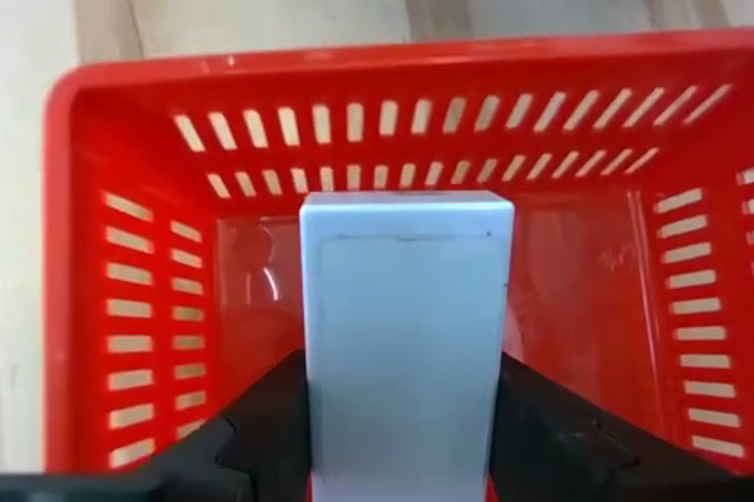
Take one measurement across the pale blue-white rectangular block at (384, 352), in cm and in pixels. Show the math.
True span ≈ 3.3 cm
Endpoints: (306, 352), (501, 352)
Span in pixels = 501 − 306 = 195 px
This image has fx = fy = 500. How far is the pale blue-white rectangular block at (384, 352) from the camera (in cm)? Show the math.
Depth = focal length × true span ÷ span in pixels = 500 × 3.3 ÷ 195 = 8.5 cm
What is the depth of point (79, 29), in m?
0.138
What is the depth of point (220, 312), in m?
0.130
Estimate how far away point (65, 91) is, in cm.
8.0
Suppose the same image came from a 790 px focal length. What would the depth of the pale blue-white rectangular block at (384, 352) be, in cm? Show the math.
Depth = focal length × true span ÷ span in pixels = 790 × 3.3 ÷ 195 = 13.4 cm
